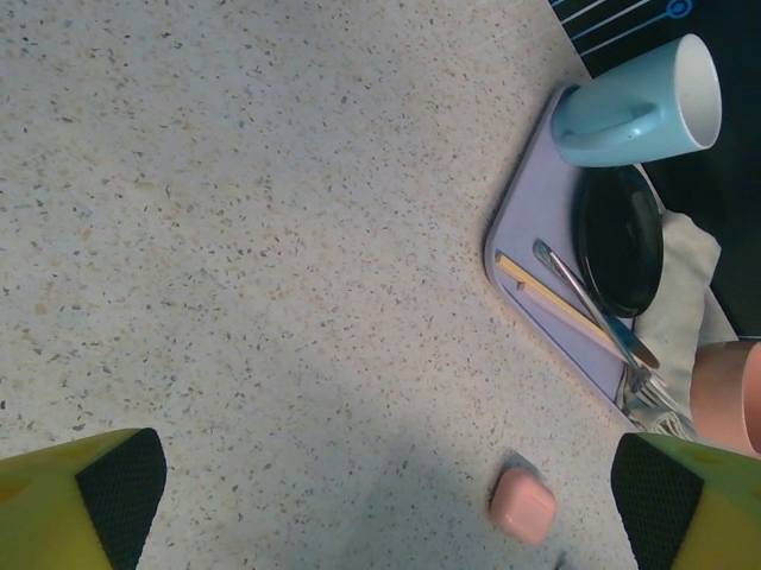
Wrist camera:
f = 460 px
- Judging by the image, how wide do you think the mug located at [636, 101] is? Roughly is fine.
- 0.08 metres, roughly.
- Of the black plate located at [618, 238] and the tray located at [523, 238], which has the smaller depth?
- The tray, it seems.
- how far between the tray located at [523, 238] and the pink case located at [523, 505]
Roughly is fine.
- ~0.20 metres
